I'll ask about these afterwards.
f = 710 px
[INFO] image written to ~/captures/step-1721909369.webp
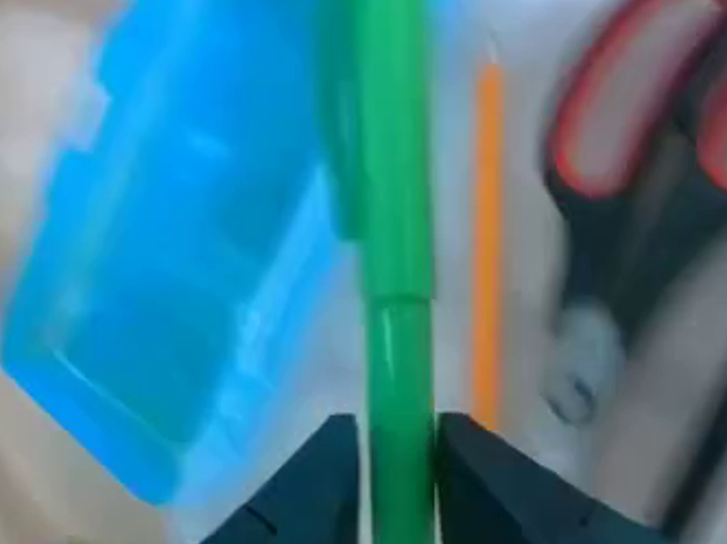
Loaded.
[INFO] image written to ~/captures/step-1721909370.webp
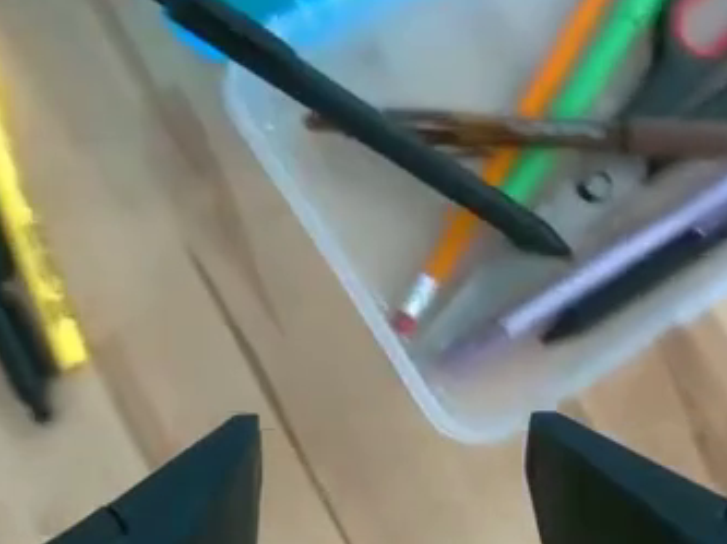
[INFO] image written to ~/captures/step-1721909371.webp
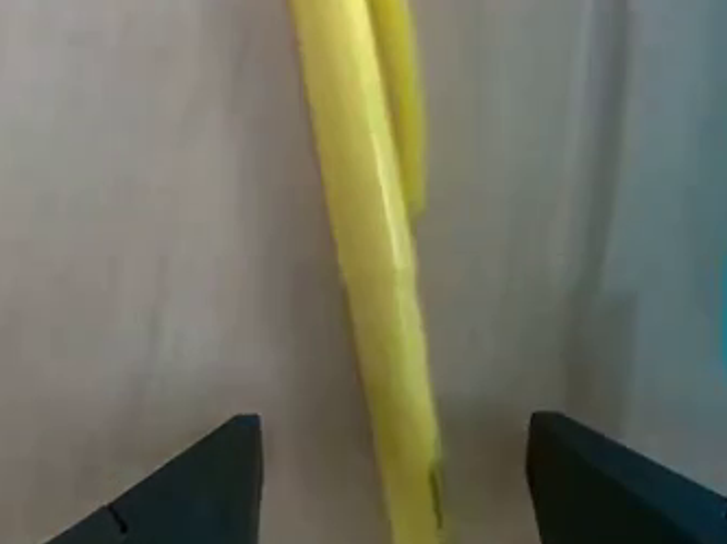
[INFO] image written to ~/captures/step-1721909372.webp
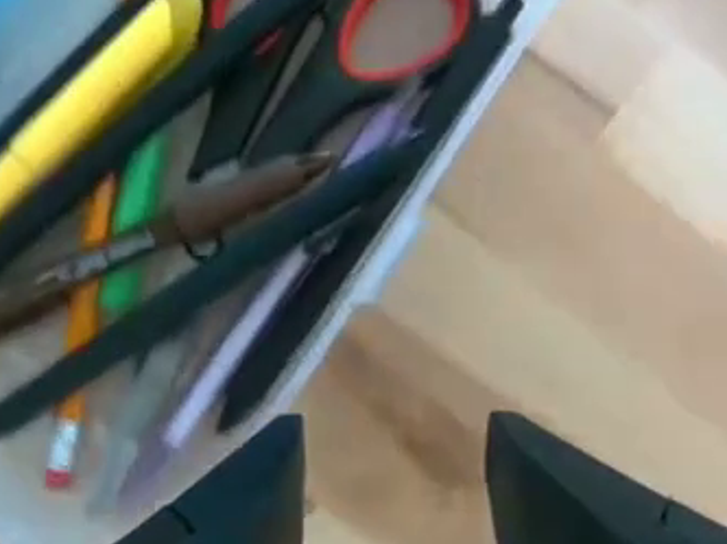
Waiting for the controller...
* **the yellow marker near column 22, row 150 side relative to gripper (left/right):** Left
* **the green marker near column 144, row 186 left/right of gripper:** Left
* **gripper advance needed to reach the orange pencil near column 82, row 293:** 3.6in
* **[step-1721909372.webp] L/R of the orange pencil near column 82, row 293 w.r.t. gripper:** Left
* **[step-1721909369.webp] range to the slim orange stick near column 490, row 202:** 8.2in
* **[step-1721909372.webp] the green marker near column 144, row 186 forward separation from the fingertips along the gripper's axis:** 4.0in
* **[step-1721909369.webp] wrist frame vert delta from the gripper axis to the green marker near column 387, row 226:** 1.4in up
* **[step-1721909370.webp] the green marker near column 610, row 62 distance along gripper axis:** 5.9in
